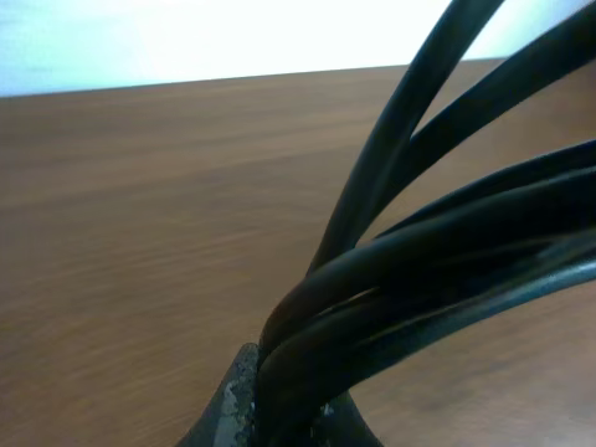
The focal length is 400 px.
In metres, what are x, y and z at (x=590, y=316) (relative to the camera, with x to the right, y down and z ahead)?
(0.274, 0.087, 0.379)

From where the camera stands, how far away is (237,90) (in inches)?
19.64

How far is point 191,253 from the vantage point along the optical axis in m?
0.337

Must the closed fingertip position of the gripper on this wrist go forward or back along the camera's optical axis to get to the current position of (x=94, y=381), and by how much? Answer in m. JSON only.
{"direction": "forward", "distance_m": 0.165}

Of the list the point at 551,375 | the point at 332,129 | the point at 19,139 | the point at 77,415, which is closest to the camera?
the point at 77,415

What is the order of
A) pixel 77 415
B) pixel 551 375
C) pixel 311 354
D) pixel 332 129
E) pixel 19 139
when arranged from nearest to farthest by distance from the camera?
pixel 311 354 < pixel 77 415 < pixel 551 375 < pixel 19 139 < pixel 332 129

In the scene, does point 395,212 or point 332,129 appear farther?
point 332,129

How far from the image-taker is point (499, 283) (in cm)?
6.5

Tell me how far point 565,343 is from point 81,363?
39.0 cm

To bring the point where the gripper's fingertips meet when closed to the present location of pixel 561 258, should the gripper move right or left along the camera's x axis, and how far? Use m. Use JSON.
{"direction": "right", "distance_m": 0.044}

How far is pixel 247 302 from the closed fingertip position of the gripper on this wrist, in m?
0.229

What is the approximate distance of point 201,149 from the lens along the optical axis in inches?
16.53

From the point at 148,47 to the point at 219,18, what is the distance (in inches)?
3.31

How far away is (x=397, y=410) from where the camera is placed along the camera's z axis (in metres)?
0.288

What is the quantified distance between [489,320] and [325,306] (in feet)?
1.072

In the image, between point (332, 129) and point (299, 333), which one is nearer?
point (299, 333)

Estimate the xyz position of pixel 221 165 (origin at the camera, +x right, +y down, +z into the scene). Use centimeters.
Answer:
(-7.8, -5.9, 41.0)

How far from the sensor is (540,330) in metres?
0.357

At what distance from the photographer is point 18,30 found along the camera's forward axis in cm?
36.4

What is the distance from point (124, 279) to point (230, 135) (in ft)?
0.661

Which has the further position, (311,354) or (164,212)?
(164,212)

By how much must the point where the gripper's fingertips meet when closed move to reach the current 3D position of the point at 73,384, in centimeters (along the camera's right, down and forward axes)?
(-14.3, 7.0, 16.1)

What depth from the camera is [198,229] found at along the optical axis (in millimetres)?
354

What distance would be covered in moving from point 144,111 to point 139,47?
0.066 meters

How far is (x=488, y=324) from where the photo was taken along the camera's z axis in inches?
13.79

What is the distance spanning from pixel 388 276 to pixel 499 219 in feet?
0.067

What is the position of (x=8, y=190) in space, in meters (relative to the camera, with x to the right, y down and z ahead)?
(-0.250, -0.028, 0.340)
